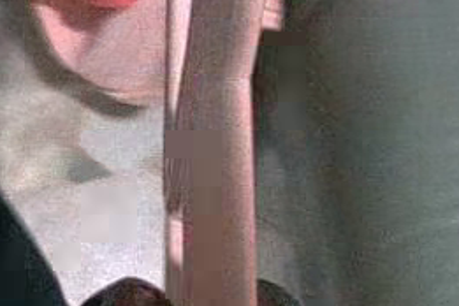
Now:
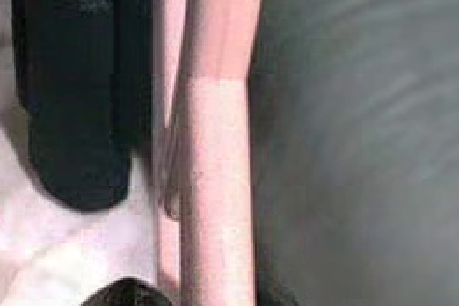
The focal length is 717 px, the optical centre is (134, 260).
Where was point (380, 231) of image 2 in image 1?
out of view
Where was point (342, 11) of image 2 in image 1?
out of view
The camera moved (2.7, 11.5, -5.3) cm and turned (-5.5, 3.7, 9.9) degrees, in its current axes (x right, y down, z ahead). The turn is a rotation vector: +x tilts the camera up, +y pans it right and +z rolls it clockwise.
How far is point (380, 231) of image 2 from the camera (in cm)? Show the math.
Match in image 1: out of view, so can't triangulate
Depth by eye ≈ 43.3 cm
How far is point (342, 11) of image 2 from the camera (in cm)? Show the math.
Match in image 1: out of view, so can't triangulate
Depth by eye ≈ 45.6 cm
